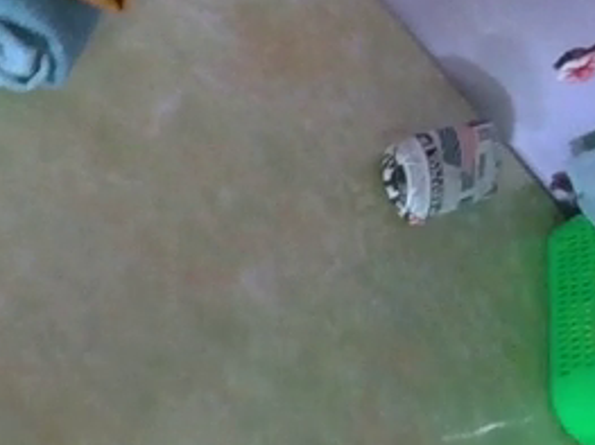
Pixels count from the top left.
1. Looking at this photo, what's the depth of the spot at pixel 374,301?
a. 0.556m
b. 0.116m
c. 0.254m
a
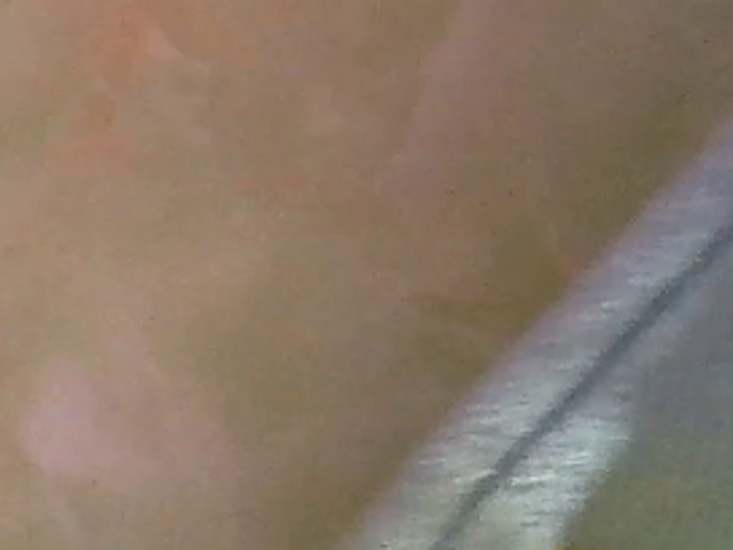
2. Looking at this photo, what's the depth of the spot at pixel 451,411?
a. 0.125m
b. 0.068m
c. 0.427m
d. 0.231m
a
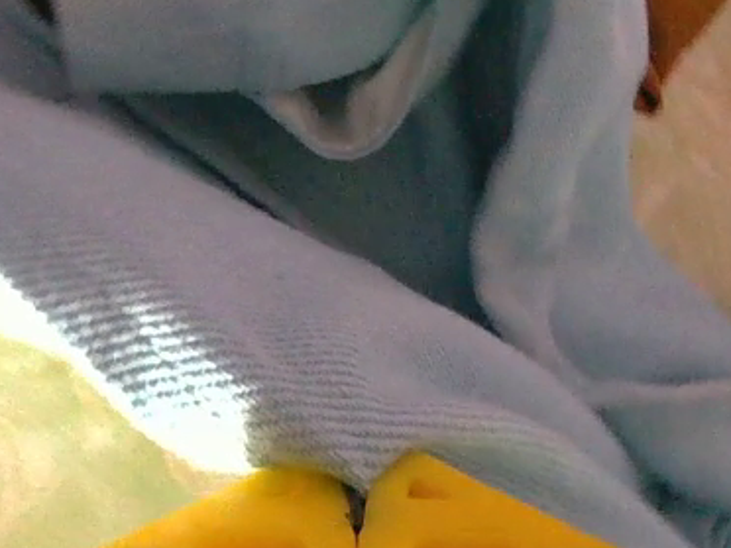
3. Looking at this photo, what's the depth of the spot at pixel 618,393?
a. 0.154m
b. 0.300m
b
